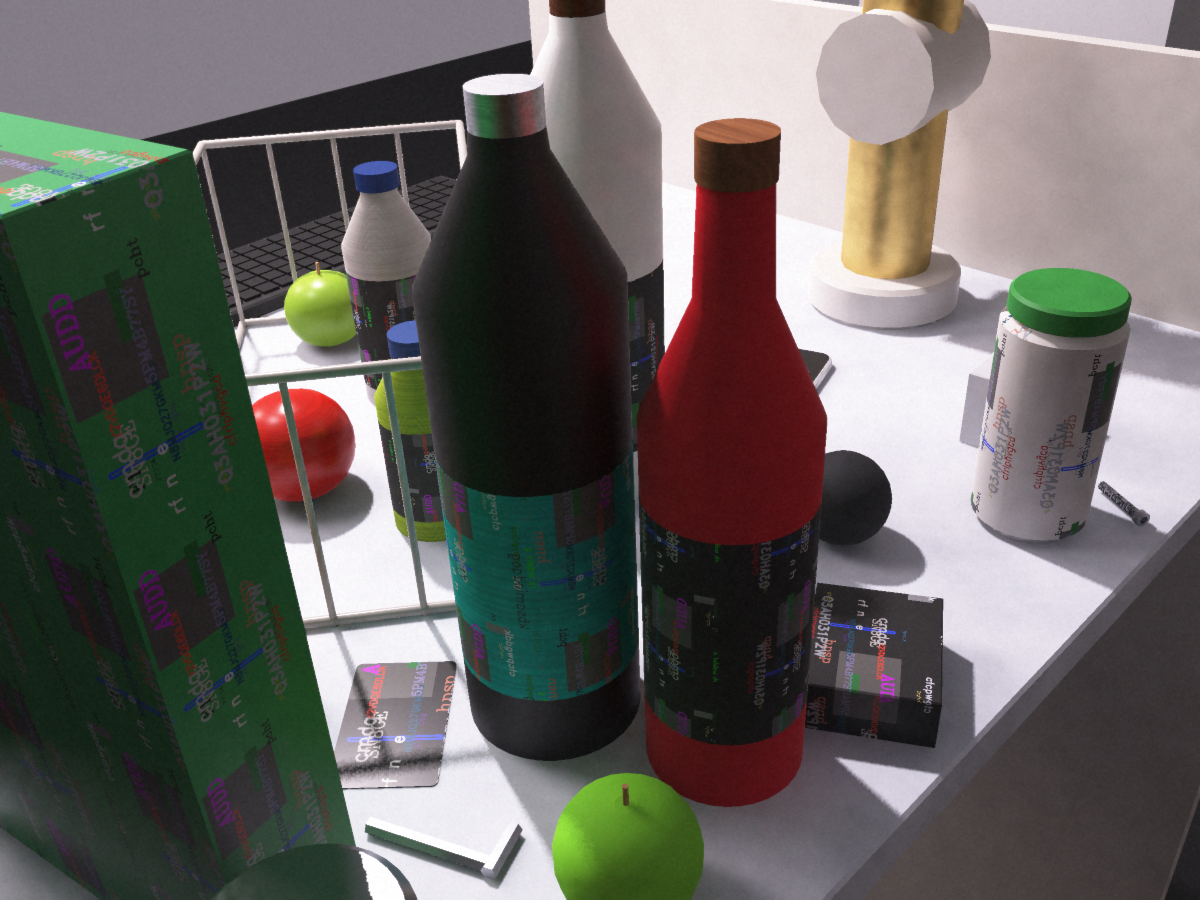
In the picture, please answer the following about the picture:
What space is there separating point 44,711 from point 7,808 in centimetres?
12.6

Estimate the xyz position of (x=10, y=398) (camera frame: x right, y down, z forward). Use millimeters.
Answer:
(-161, -14, 310)

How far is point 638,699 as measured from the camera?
22.65 inches

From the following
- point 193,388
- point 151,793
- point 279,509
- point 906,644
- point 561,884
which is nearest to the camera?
point 193,388

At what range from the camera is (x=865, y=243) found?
36.21 inches

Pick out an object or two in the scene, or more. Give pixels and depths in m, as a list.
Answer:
- box (876, 664): 0.555 m
- ball (853, 498): 0.650 m

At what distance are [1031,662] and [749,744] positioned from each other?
18.5 centimetres

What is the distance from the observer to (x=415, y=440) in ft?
2.187

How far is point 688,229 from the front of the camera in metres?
1.132

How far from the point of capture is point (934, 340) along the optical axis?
35.71 inches

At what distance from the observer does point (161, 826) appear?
1.329ft

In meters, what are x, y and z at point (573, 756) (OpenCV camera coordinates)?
(-0.013, 0.148, 0.550)

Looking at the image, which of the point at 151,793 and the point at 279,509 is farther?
the point at 279,509

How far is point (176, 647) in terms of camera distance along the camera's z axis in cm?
34.8

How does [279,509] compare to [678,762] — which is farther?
[279,509]

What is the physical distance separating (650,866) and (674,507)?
139 mm

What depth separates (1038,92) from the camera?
0.915 m

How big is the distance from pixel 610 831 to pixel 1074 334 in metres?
0.362
